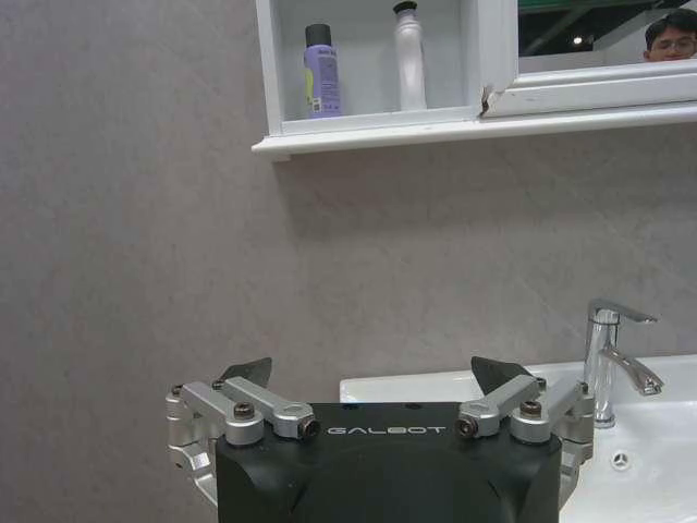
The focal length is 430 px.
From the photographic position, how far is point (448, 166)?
0.66 meters

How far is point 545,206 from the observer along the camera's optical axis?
2.200ft

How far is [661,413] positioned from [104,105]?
0.99m

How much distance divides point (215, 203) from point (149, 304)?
20.6cm

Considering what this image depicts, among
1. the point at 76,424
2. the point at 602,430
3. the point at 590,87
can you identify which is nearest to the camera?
the point at 590,87

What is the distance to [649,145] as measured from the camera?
2.139 ft

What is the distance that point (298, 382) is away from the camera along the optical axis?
2.403 ft

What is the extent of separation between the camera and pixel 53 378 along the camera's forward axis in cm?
74.2

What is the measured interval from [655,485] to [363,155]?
63.3cm

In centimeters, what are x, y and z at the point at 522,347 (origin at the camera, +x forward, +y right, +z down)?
(71.0, 28.7, 13.4)

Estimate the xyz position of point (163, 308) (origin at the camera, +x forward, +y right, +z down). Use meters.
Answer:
(0.717, -0.311, 0.071)

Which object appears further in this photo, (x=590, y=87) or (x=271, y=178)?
(x=271, y=178)

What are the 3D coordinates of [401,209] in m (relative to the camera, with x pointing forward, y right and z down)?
(0.676, 0.082, -0.089)

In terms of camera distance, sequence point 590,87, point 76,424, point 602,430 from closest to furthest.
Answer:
point 590,87, point 602,430, point 76,424

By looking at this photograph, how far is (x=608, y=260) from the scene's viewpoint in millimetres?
683

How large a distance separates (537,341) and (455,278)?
0.577 ft

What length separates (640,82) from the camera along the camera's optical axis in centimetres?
53.0

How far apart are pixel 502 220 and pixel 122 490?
82.2 cm

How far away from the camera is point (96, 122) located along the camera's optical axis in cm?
66.9

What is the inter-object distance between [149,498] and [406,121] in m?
0.79

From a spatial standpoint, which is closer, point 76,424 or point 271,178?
point 271,178

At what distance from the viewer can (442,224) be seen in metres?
0.68

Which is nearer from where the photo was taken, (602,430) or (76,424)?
(602,430)
